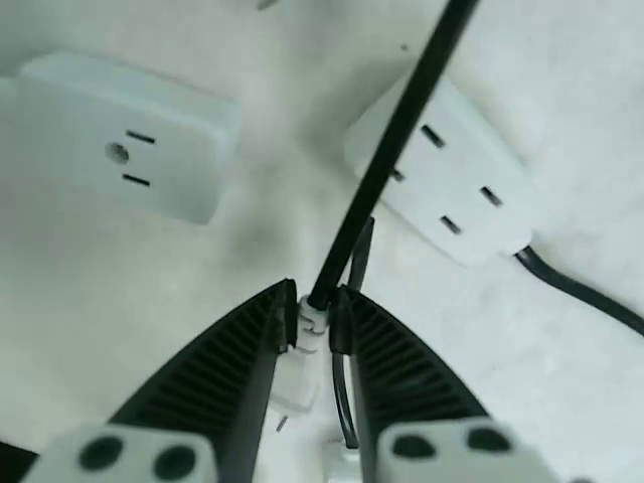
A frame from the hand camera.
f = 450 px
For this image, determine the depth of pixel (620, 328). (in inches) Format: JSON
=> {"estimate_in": 6.4}
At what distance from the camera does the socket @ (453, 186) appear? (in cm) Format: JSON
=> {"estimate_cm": 11.3}
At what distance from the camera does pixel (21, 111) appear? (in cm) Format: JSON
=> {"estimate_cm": 11.5}
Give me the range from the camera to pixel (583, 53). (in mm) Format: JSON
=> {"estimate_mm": 111}
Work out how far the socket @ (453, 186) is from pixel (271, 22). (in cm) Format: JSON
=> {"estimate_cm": 6.0}
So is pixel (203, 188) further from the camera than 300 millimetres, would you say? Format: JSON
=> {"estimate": false}
